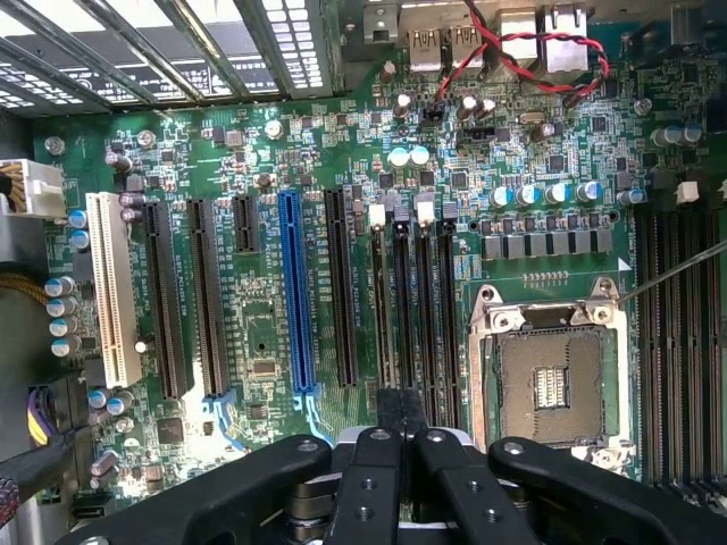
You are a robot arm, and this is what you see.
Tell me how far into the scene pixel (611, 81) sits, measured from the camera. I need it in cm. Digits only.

20.6

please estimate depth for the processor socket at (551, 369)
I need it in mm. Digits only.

213

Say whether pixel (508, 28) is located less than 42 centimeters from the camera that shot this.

yes

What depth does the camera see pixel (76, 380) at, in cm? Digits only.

20.3

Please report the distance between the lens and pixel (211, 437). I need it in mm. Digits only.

215

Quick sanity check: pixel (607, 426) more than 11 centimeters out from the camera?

yes

